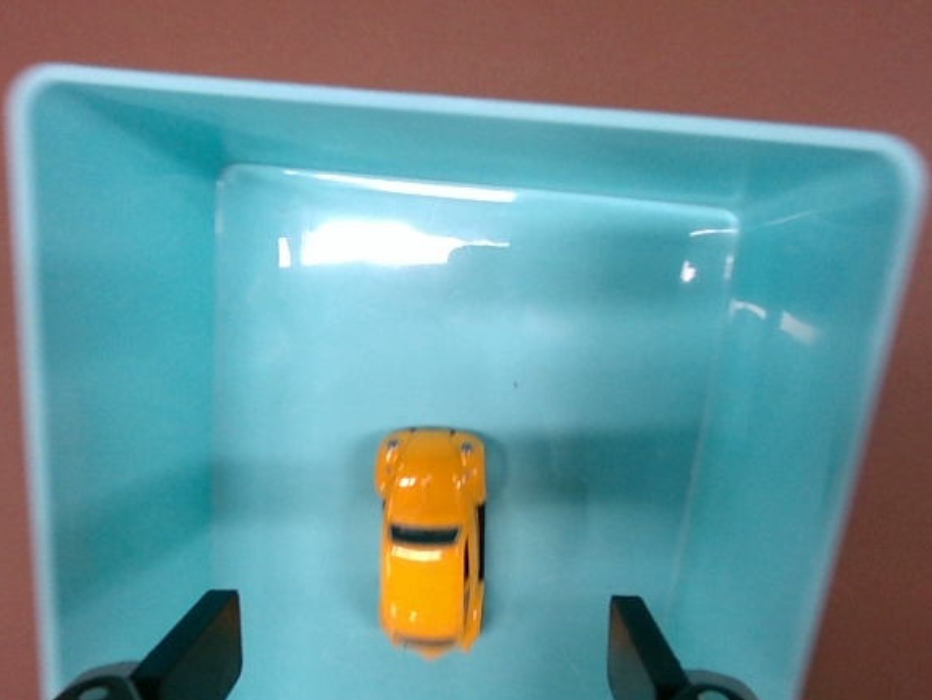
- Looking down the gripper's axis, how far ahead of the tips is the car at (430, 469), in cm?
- 9.6 centimetres
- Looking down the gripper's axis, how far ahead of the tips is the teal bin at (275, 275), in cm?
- 11.3 centimetres
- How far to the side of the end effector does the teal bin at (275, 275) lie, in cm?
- Left 7.1 centimetres
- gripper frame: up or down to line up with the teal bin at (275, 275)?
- Up
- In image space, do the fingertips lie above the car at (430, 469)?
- No
